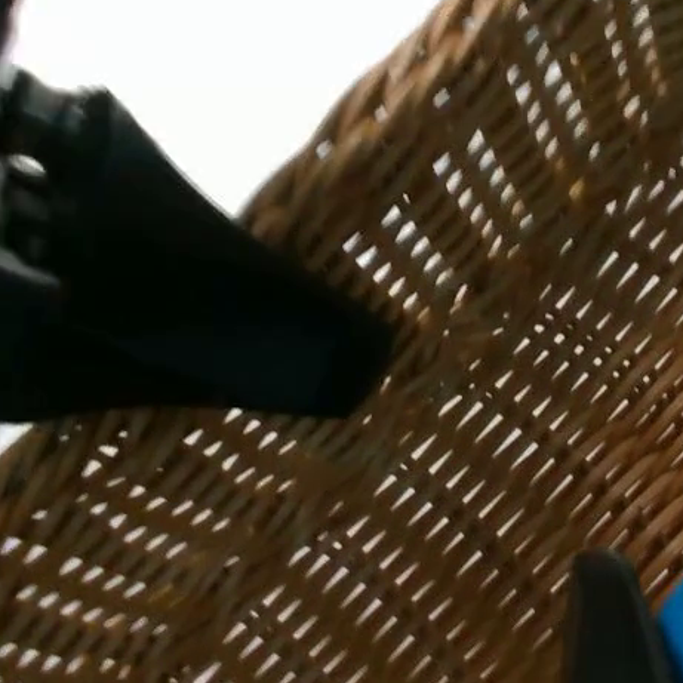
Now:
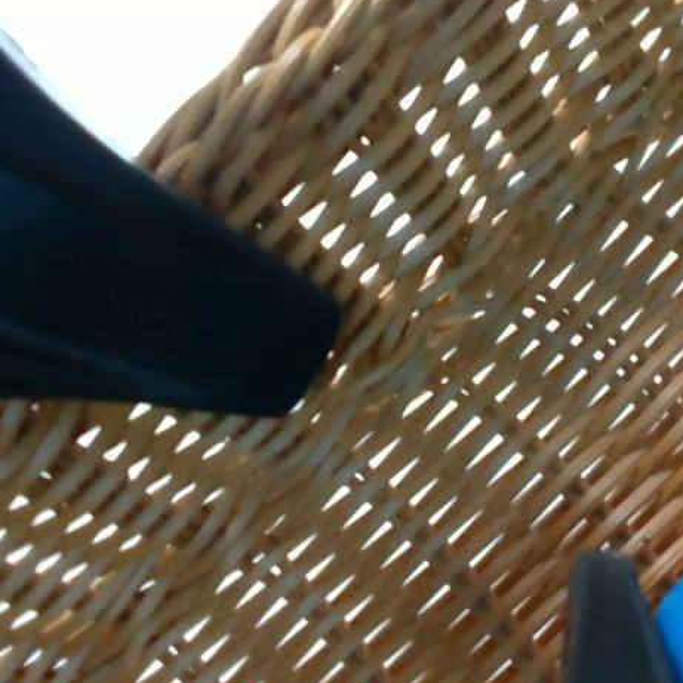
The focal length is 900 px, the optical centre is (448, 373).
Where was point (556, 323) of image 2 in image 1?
[562, 336]
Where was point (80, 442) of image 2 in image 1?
[187, 441]
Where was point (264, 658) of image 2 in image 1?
[330, 617]
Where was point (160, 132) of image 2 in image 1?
[252, 201]
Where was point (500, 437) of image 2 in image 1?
[518, 431]
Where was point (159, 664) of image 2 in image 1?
[243, 626]
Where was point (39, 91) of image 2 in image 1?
[178, 183]
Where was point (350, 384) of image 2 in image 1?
[394, 391]
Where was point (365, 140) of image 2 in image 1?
[406, 196]
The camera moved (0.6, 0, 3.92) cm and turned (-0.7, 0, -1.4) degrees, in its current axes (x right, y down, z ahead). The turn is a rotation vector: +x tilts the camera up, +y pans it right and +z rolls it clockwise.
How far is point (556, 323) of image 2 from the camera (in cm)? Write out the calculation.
In image 1: (562, 336)
Lens distortion: small
With the camera's turn undone = (562, 336) rotated by (0.7, 0, 1.4) degrees = (563, 328)
Disparity in x = 563 - 556 = 7 px, too small to triangulate
Depth ~ 18.0 cm
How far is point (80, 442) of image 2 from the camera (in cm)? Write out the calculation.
In image 1: (187, 441)
Lens distortion: small
With the camera's turn undone = (187, 441) rotated by (0.7, 0, 1.4) degrees = (186, 424)
Disparity in x = 186 - 80 = 106 px
Pixels from centre = 186 - 448 = -262 px
Depth = (focal length * move right - pixels from centre * move ahead) / disparity = (900 * 0.6 - (-262) * 3.92) / 106 = (540 - (-1027.04)) / 106 = 1567.04 / 106 = 14.8 cm
